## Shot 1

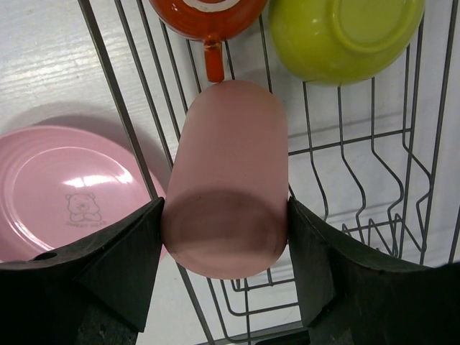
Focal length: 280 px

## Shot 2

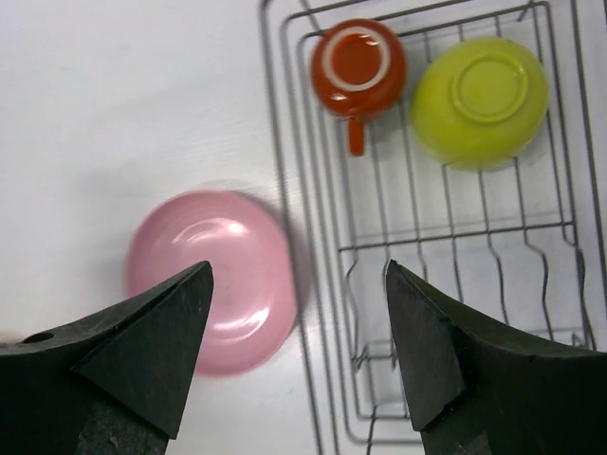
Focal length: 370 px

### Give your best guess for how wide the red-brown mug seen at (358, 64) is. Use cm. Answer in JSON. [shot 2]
{"estimate_cm": 7.8}

